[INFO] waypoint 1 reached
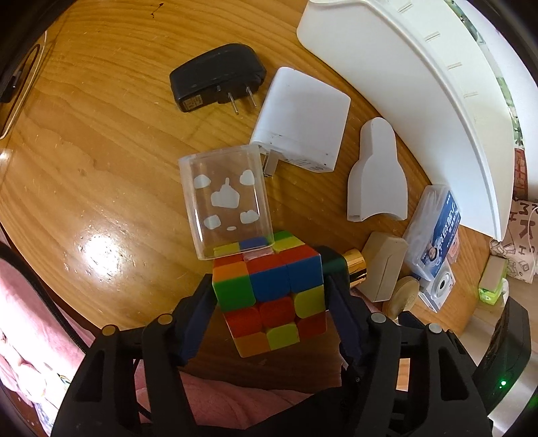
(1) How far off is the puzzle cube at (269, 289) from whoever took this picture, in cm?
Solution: Maybe 9.7 cm.
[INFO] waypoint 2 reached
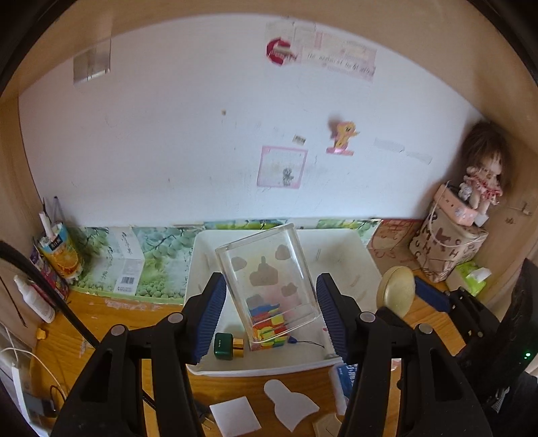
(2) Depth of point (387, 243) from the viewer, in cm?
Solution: Roughly 47.9 cm.
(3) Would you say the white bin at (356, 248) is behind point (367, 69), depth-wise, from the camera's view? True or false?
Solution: true
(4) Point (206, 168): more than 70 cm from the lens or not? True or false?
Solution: false
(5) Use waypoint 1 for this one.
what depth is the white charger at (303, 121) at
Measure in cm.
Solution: 10.8 cm, roughly.
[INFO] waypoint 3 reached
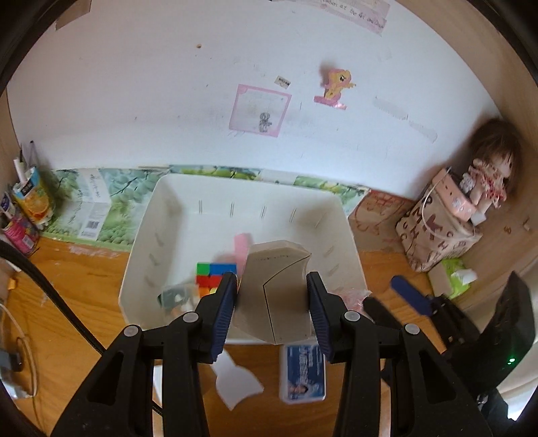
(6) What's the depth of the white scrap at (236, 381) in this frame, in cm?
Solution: About 20.4 cm from the camera.
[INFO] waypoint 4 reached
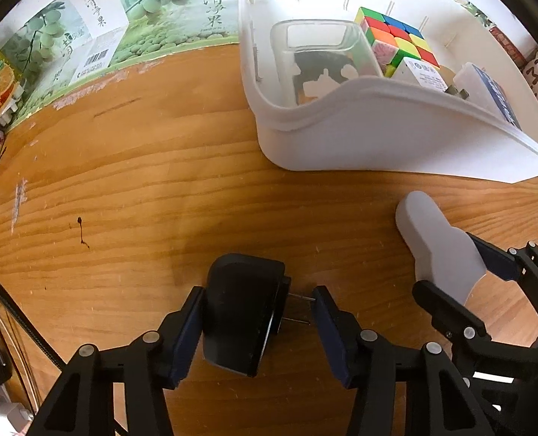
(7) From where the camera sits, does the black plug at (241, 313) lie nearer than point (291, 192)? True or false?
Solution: true
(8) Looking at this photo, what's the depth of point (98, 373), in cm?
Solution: Roughly 4.9 cm from the viewpoint.
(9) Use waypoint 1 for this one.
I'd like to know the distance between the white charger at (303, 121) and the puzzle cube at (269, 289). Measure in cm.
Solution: The distance is about 9.4 cm.
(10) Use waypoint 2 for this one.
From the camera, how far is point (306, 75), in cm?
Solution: Roughly 22.7 cm.
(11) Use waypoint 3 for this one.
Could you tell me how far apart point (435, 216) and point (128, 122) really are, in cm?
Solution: That's roughly 59.3 cm.
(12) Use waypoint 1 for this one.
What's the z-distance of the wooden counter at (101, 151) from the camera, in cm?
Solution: Maybe 10.8 cm.
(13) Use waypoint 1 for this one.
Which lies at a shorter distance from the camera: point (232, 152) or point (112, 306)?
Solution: Going with point (232, 152).
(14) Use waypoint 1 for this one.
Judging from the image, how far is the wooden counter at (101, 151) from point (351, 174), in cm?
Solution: Roughly 19.2 cm in a straight line.
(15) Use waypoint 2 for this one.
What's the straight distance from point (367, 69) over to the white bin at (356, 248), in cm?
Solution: That's roughly 32.5 cm.
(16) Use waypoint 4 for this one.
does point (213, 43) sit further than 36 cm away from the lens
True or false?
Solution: false
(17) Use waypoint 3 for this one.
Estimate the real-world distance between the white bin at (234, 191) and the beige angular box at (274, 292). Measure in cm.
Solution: 26.2 cm or so.
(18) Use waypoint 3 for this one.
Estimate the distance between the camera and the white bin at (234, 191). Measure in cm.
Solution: 34.3 cm or so.
